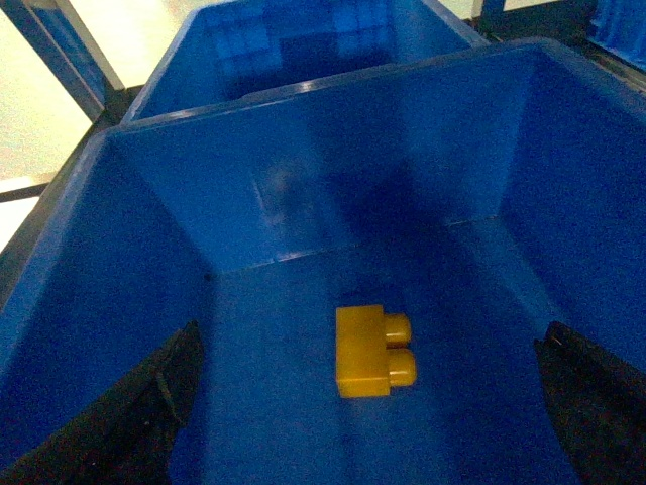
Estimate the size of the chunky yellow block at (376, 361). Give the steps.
Physical size ≈ 6.9 cm
Opposite edges: (376, 305), (376, 395)
Size in the image = 395 - 305 = 90 px
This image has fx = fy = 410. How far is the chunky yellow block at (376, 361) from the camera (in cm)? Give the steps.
Distance = focal length · physical size / size in the image = 410 · 6.9 / 90 = 31.4 cm
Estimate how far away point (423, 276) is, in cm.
38.2
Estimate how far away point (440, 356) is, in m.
0.328
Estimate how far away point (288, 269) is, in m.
0.415
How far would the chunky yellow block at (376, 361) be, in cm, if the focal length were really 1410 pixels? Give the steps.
Distance = focal length · physical size / size in the image = 1410 · 6.9 / 90 = 108.1 cm
